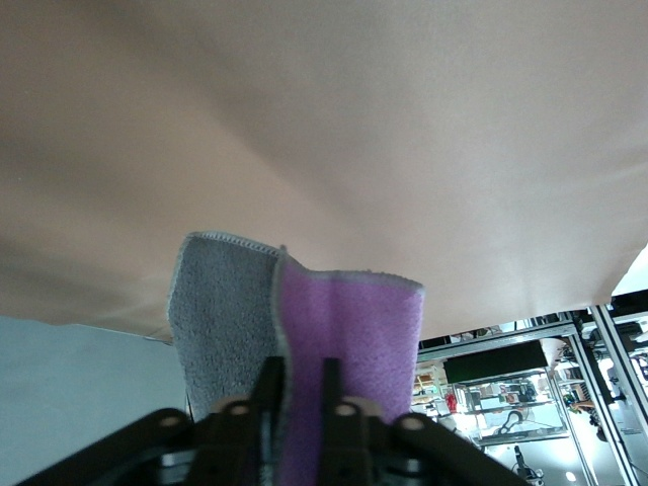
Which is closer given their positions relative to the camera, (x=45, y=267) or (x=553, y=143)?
(x=553, y=143)

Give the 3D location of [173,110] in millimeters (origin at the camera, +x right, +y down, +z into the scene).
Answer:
(-141, -125, 357)

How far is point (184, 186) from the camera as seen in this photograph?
1.513ft

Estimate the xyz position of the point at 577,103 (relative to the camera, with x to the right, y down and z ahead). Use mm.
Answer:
(270, -155, 419)

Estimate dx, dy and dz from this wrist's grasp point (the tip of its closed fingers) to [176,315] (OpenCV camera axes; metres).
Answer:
(-0.053, -0.033, 0.002)

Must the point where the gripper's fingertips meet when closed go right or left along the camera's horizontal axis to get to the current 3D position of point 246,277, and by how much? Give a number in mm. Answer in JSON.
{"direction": "left", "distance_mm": 24}

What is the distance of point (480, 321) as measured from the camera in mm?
1363

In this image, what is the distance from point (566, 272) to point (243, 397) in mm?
1049

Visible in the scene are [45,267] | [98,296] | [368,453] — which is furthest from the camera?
[98,296]

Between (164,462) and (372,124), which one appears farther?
(372,124)

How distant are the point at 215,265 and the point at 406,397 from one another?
0.311 ft

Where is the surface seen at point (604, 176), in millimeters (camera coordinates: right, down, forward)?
(406, -103, 568)

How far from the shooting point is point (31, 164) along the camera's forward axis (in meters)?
0.394

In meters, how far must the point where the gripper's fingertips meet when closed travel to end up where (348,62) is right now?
0.281

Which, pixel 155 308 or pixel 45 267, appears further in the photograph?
pixel 155 308

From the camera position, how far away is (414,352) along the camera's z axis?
0.160 metres

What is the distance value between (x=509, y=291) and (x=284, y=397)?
41.43 inches

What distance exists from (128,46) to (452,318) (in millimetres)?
1176

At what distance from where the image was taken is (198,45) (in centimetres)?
30.2

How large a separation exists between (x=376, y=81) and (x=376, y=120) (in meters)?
0.052

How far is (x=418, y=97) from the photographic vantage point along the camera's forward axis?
15.08 inches

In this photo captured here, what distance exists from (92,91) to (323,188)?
267 millimetres

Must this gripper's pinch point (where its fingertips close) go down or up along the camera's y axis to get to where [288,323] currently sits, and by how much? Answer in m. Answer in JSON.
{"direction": "up", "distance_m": 0.032}

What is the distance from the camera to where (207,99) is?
13.80 inches

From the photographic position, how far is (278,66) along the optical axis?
33.0 centimetres

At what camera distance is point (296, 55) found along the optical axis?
322 millimetres

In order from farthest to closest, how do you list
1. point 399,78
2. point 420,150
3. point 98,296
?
1. point 98,296
2. point 420,150
3. point 399,78
